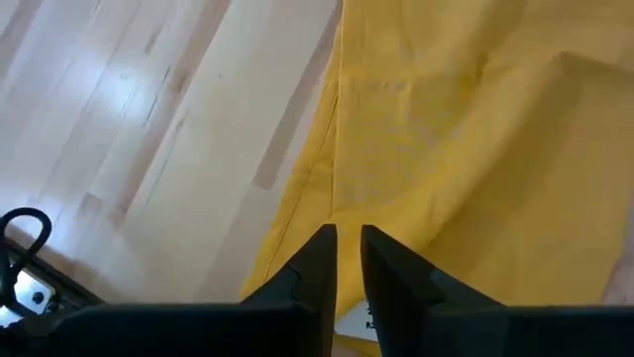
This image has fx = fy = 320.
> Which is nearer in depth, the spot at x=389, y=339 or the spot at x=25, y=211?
the spot at x=389, y=339
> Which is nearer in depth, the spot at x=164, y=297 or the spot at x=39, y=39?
the spot at x=164, y=297
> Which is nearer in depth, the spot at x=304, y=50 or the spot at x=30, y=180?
the spot at x=304, y=50
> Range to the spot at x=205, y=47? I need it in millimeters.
276 mm
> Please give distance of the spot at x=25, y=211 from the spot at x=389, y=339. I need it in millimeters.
362 mm
